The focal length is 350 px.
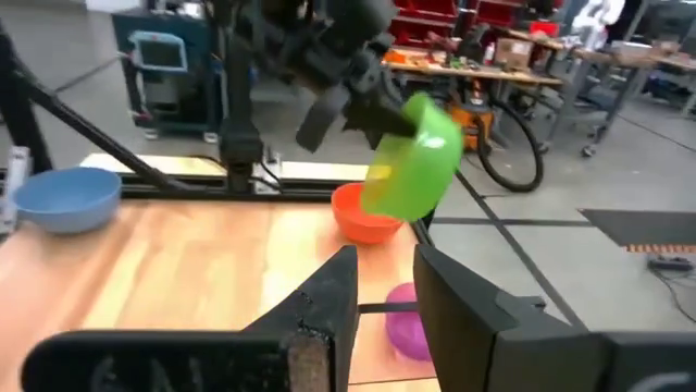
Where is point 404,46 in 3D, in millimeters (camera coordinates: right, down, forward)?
(588, -1632, 3764)

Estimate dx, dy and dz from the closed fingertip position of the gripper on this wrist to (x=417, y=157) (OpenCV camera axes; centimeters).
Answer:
(5.6, -5.8, 23.6)

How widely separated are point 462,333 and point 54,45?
548.0cm

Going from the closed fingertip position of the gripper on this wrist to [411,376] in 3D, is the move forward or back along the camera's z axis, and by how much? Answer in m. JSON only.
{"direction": "forward", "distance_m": 0.339}

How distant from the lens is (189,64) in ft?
7.786

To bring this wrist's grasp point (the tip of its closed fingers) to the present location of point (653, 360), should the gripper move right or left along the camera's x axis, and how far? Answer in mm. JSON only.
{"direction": "right", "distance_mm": 19}

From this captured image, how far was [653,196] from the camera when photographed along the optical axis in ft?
9.526

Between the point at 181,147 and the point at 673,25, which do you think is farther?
the point at 673,25

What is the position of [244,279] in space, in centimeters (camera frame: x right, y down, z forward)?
(-17.0, 13.1, 56.4)

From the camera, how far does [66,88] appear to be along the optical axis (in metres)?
3.114

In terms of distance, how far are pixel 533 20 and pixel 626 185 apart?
2007 millimetres

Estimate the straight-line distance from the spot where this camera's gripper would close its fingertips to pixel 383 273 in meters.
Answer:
0.525

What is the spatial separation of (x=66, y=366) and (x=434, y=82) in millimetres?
3144

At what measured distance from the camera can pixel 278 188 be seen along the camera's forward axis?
76.3 centimetres

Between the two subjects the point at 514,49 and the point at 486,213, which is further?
the point at 514,49

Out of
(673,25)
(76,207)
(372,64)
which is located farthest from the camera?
(673,25)

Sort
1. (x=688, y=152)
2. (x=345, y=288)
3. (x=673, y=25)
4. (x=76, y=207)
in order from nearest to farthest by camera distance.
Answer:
(x=345, y=288) → (x=76, y=207) → (x=688, y=152) → (x=673, y=25)

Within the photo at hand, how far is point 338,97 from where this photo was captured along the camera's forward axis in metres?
0.290

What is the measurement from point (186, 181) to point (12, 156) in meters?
0.280

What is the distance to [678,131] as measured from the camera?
4.611 meters

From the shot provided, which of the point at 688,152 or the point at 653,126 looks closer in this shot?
the point at 688,152

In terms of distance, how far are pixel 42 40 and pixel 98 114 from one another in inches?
91.70

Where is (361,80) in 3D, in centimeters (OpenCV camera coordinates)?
(1.1, -11.0, 32.6)

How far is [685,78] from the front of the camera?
16.686ft

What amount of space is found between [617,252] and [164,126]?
3.224 metres

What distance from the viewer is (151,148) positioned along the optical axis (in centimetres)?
245.8

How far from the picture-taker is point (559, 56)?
2.995 m
